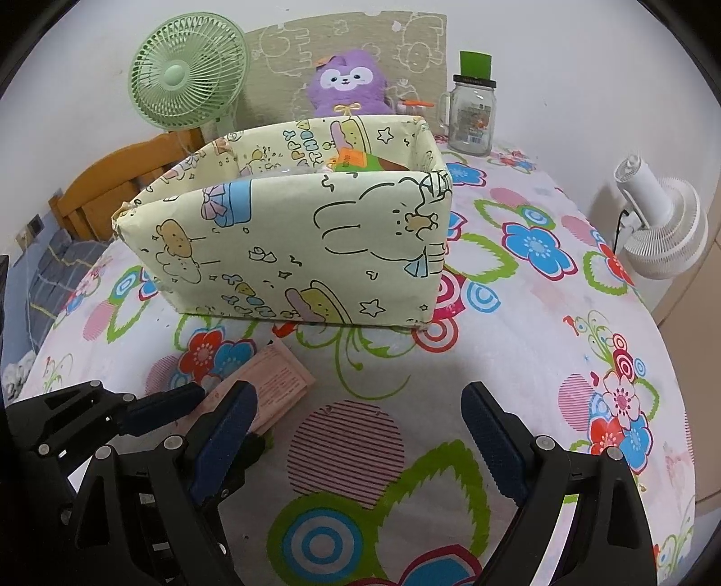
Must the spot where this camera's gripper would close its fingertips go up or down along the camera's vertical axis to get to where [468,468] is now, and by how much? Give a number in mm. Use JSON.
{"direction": "down", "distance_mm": 41}

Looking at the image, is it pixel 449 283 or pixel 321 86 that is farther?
pixel 321 86

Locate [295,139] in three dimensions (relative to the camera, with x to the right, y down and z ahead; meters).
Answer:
(-0.055, -0.148, 0.207)

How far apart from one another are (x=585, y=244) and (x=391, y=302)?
9.72 inches

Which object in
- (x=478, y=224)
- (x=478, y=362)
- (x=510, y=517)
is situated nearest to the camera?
(x=510, y=517)

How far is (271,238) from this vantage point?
11.6cm

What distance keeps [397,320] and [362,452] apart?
0.073 metres

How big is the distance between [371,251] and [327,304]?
4.3cm

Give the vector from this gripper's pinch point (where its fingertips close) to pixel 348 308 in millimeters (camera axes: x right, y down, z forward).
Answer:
(-6, -37, 20)

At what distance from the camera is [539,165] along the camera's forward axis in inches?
18.66

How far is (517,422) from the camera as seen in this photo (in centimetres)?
7.7

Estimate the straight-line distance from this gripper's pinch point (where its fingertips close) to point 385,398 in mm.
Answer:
20

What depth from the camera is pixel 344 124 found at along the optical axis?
19.7 centimetres

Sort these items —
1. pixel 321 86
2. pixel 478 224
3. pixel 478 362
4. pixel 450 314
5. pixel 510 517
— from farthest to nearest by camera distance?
1. pixel 321 86
2. pixel 478 224
3. pixel 450 314
4. pixel 478 362
5. pixel 510 517

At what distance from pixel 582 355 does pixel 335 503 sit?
17.6 centimetres

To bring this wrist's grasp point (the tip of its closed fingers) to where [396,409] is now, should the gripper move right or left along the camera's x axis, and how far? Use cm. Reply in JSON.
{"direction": "right", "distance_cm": 1.8}

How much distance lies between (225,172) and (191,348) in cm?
16.7

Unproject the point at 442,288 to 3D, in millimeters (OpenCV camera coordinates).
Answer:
(59, -14, 188)

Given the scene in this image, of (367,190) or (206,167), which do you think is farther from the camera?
(206,167)

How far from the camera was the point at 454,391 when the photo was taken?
13.9 centimetres

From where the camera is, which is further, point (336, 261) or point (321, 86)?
point (321, 86)

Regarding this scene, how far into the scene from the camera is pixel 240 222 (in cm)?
10.9

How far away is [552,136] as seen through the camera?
1.351 feet

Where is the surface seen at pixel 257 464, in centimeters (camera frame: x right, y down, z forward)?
(-5.2, 8.0, 11.9)

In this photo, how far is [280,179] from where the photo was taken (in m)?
0.097

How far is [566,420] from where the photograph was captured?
0.380 ft

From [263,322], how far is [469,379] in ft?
0.439
